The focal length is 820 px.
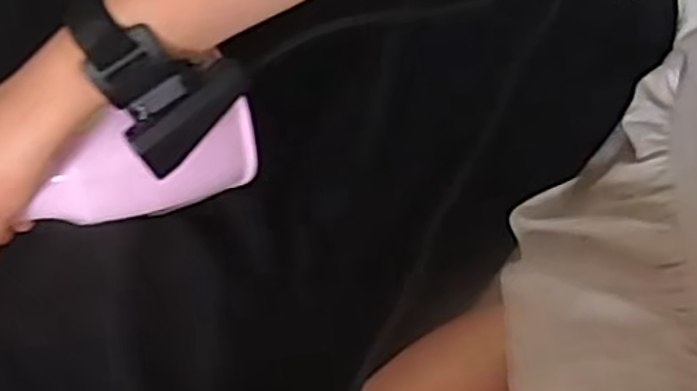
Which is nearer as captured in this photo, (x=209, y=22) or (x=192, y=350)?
(x=209, y=22)

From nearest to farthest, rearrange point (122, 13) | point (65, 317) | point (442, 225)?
1. point (122, 13)
2. point (65, 317)
3. point (442, 225)

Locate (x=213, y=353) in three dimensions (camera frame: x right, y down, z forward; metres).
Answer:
(-0.078, 0.090, 0.463)

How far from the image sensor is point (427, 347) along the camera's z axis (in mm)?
453

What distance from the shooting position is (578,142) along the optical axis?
558mm

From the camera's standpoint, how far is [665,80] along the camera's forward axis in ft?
1.850

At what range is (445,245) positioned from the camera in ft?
1.678

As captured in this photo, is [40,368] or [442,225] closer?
[40,368]

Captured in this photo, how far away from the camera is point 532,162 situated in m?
0.540

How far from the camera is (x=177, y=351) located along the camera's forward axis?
46.0 centimetres

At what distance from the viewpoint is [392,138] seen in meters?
0.537

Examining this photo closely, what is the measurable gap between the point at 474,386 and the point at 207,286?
16.2cm

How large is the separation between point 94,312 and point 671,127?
1.233 ft

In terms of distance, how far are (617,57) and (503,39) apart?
8.0cm

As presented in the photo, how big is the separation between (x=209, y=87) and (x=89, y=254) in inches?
5.02

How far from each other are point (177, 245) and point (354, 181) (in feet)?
0.386

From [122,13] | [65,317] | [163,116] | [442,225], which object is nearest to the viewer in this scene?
[122,13]

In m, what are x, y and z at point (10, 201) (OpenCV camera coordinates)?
(-0.167, 0.003, 0.395)

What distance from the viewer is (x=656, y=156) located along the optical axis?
528 millimetres

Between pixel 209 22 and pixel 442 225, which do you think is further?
pixel 442 225

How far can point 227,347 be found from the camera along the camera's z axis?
0.465m

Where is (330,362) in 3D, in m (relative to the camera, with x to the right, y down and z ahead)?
(-0.011, 0.096, 0.470)

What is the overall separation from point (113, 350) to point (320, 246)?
5.35 inches
